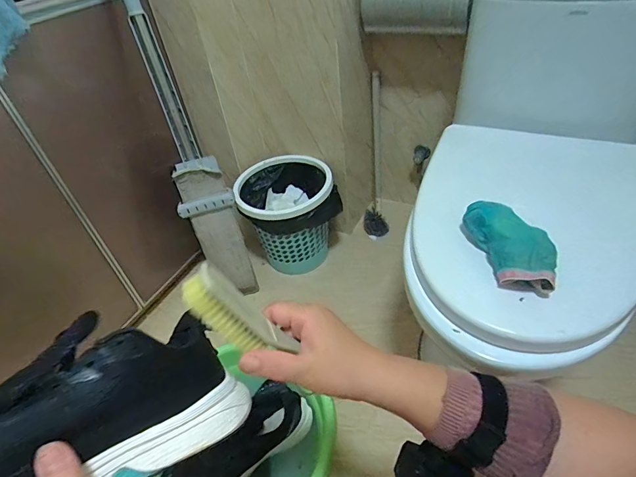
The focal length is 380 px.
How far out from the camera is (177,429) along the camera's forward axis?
0.314m

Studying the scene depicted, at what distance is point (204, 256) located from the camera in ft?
3.342

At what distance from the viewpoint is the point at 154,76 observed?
0.826 m

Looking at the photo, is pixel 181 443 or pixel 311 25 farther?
pixel 311 25

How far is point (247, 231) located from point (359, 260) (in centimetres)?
35.8

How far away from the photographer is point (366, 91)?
1038mm

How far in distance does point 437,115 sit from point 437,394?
0.895 meters

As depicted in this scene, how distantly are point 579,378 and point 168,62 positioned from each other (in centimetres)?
120.6

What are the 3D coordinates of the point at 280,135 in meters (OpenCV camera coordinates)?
(-0.107, -0.299, 1.099)

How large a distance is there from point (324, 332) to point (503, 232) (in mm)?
329

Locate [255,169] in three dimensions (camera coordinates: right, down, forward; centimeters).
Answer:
(-17.7, -19.5, 107.2)

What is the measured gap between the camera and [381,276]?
3.726 feet

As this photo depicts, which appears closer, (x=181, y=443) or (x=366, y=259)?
(x=181, y=443)

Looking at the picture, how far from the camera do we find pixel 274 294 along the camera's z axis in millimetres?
1126

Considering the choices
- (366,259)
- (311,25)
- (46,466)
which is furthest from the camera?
(366,259)

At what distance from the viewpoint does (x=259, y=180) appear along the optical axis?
108.4 cm

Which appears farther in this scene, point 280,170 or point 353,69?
point 280,170

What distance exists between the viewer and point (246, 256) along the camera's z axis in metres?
1.041

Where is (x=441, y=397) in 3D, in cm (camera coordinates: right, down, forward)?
(10.0, 12.9, 30.8)

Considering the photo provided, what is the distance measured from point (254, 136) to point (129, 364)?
0.911 meters

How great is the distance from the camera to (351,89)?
0.959m

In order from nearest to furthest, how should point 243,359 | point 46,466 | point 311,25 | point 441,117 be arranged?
1. point 46,466
2. point 243,359
3. point 311,25
4. point 441,117

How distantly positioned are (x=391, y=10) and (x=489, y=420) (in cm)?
86.0
